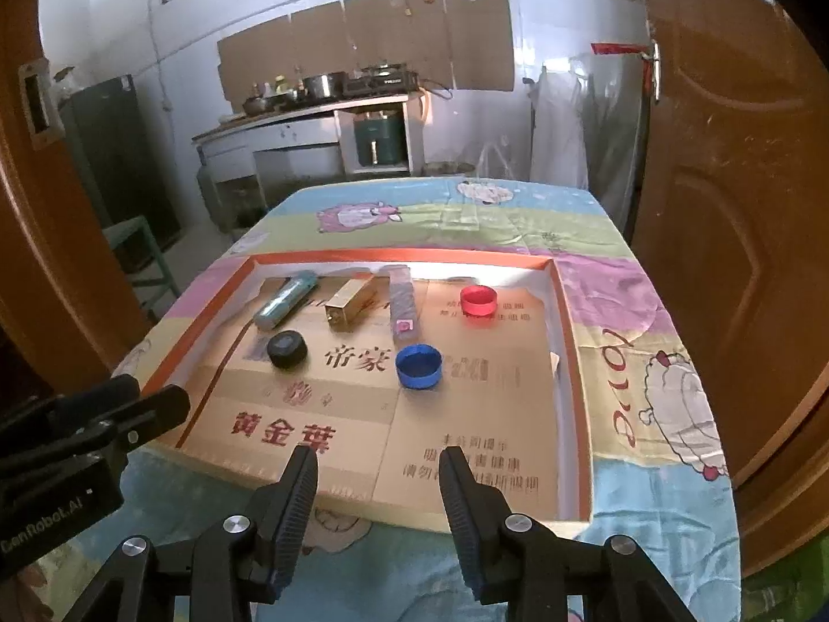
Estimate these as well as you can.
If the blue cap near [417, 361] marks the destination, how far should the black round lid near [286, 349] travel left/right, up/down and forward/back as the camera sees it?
9.5 cm to the right, 0.9 cm down, 2.2 cm back
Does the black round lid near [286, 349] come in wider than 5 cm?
no
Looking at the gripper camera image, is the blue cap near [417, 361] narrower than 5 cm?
yes
